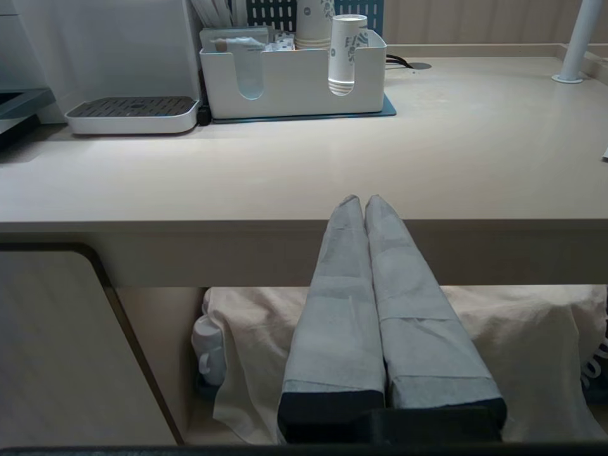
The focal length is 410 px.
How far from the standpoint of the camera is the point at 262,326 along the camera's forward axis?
29.23 inches

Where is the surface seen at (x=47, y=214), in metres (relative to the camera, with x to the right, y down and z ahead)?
(-0.281, -0.015, 0.467)

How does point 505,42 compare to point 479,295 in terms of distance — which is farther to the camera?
point 505,42

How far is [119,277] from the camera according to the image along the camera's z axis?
1.662 feet

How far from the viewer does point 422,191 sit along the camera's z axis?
469 mm

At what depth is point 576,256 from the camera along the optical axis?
441 mm

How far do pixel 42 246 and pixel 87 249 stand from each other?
5.0cm

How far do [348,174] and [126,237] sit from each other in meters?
0.27

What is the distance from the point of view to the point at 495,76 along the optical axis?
2.742 ft

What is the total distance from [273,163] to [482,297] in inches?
18.12

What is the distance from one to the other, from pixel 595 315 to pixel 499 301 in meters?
0.17

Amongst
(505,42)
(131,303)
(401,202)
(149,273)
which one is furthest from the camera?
(505,42)

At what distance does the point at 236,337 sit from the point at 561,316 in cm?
56.4

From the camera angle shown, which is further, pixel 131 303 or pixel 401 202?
pixel 131 303

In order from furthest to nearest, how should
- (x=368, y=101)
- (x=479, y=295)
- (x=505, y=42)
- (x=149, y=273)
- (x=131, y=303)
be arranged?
(x=505, y=42) → (x=479, y=295) → (x=368, y=101) → (x=131, y=303) → (x=149, y=273)

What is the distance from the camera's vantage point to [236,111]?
2.160ft

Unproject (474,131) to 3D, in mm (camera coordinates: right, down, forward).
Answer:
(256, -145, 608)

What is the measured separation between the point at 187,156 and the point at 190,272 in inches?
6.70

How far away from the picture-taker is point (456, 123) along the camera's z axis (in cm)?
63.4

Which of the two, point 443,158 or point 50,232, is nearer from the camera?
point 50,232

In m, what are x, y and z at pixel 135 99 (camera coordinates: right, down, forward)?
(-0.275, -0.211, 0.690)

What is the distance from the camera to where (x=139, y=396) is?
25.19 inches

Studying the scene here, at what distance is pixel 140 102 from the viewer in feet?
2.21
